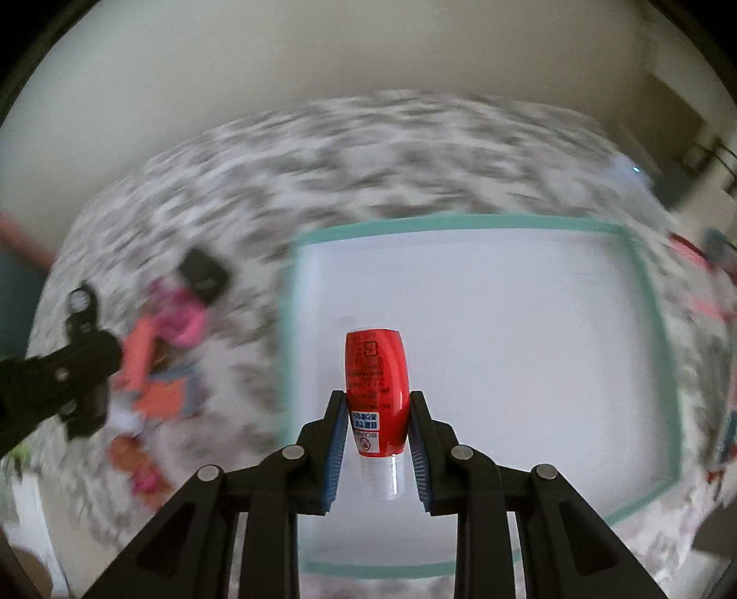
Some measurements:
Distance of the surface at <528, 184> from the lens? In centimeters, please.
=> Roughly 23.5 cm.
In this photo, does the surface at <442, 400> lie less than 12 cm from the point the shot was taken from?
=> No.
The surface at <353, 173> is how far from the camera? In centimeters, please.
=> Roughly 25.8 cm.
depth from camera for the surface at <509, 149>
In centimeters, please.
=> Roughly 25.5 cm.
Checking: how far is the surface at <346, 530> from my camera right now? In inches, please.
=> Roughly 5.9 in.
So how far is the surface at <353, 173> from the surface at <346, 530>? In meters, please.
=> Roughly 0.309 m.
